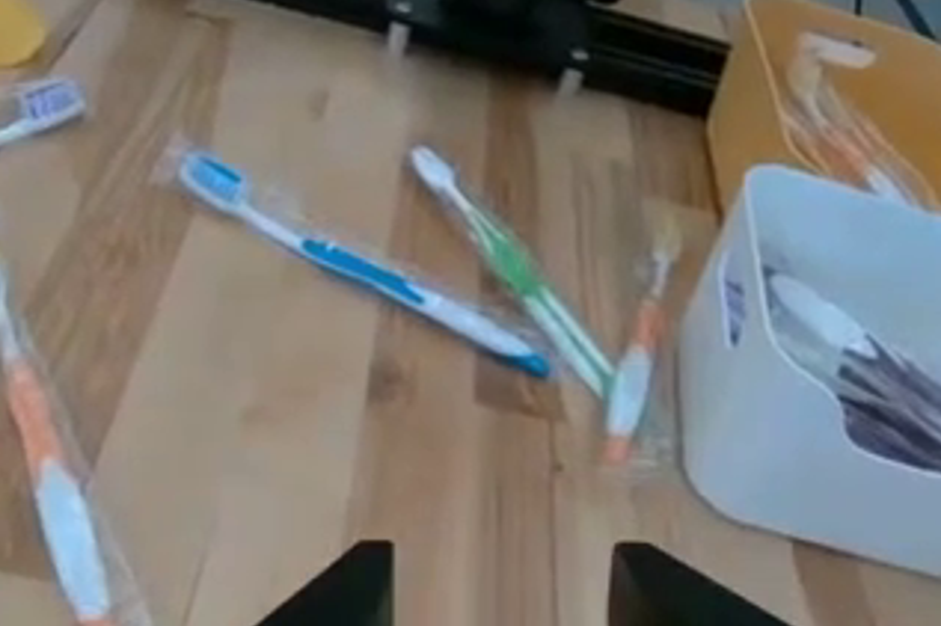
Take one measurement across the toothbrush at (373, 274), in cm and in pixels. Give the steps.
Actual size ≈ 18.9 cm
Endpoints: (182, 164), (547, 375)
Apparent size = √((547 - 182)² + (375 - 164)²) = 422 px
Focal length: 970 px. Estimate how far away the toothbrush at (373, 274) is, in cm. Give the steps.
Distance from the camera = focal length · actual size / apparent size = 970 · 18.9 / 422 = 43.4 cm
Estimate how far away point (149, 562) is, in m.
0.31
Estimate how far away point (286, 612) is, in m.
0.09
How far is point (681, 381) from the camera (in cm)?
41.6
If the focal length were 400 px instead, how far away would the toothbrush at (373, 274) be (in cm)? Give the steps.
Distance from the camera = focal length · actual size / apparent size = 400 · 18.9 / 422 = 17.9 cm
